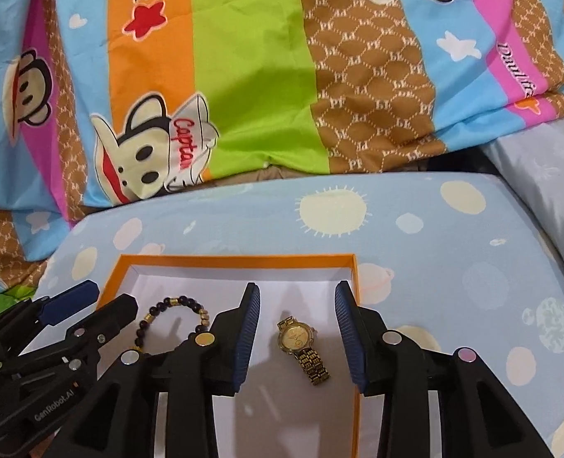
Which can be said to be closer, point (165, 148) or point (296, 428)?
point (296, 428)

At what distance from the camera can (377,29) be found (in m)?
0.234

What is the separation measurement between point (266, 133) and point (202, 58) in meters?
0.137

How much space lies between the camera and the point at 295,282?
18.7 centimetres

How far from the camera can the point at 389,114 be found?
247mm

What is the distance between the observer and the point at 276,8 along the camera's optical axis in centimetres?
23.0

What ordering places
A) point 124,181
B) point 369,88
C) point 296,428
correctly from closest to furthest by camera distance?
point 296,428, point 369,88, point 124,181

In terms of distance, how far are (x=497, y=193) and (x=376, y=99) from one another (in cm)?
17.2

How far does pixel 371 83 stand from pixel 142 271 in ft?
1.070

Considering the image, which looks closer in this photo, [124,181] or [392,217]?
[392,217]

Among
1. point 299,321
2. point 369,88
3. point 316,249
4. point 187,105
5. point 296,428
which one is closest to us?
point 296,428

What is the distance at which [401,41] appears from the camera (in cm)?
23.0

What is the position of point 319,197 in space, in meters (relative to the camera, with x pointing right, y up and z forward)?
(0.037, 0.031, 0.251)

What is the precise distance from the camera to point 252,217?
0.251 metres

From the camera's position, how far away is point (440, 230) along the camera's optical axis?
193 millimetres

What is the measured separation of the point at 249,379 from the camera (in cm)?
14.7

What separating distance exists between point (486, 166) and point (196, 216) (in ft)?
1.172

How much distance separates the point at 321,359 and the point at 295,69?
0.295 metres

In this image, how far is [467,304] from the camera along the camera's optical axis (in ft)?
0.473

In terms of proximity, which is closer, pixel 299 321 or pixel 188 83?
pixel 299 321

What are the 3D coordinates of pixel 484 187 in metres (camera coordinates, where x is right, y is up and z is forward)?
(0.222, 0.047, 0.215)

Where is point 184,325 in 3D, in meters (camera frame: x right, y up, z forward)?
(-0.078, -0.076, 0.183)

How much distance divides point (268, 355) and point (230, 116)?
27.2 centimetres
